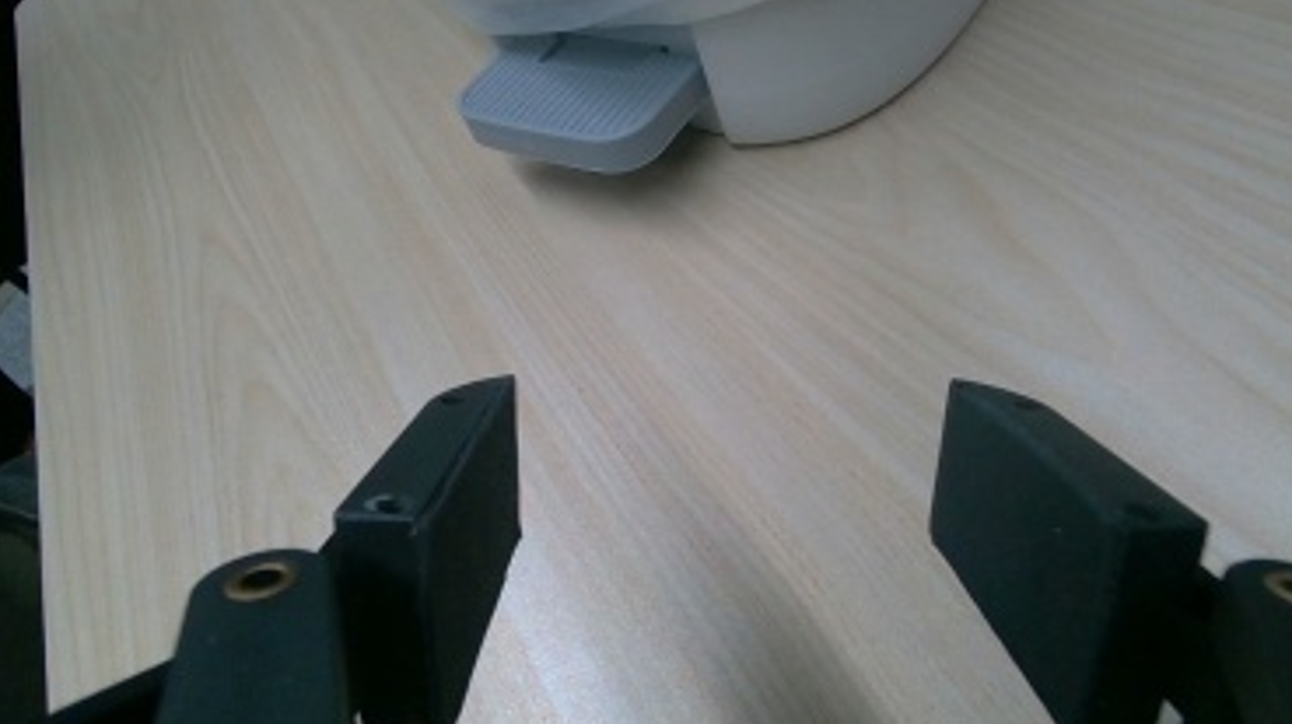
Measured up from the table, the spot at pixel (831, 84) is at 1.8 cm.
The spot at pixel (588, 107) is 3.0 cm above the table.
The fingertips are 5.0 cm off the table.
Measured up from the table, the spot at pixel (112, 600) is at 0.0 cm.
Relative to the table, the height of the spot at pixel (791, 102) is 1.7 cm.
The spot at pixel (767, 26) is 4.0 cm above the table.
